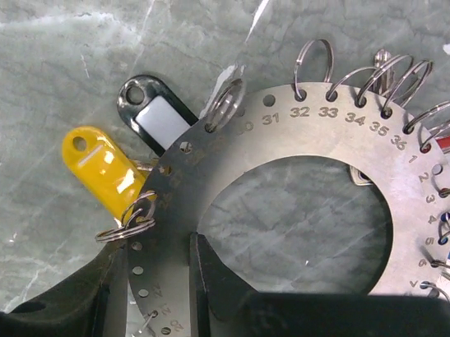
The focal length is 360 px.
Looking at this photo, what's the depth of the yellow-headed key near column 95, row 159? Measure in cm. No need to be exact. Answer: 14 cm
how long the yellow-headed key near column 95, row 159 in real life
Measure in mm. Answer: 37 mm
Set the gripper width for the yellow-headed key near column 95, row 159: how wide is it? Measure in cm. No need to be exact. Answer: 2 cm
